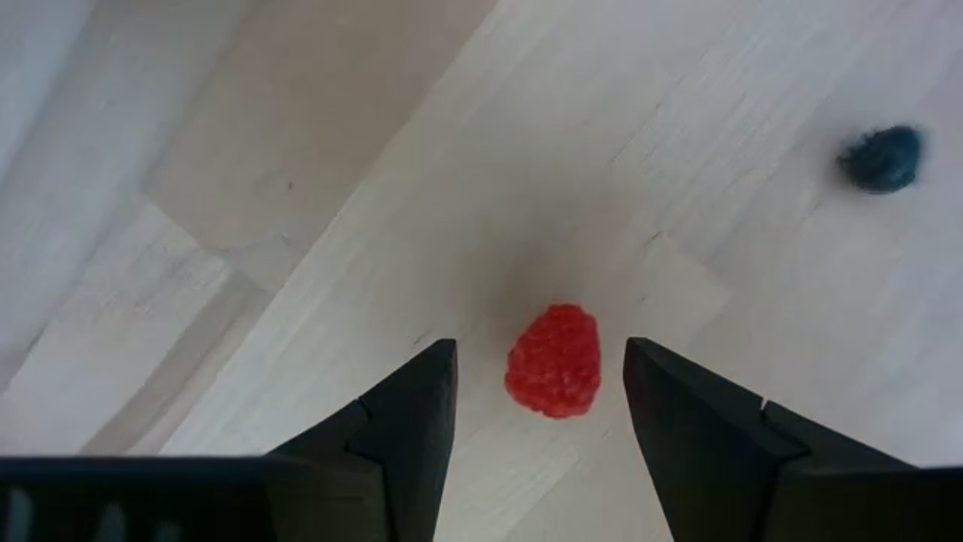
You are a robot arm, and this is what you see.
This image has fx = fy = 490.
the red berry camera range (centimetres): 12
